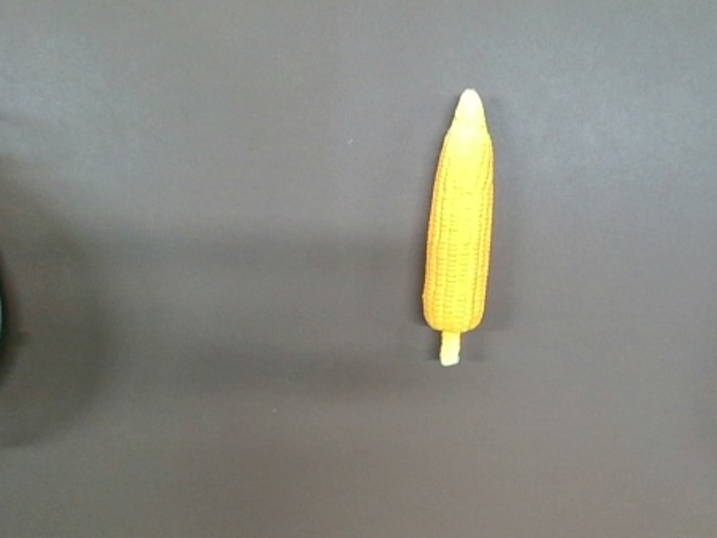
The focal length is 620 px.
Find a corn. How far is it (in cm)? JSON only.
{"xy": [459, 211], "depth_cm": 45.3}
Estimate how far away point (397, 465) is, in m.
0.554
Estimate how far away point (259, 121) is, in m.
0.476
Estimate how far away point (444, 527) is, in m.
0.570
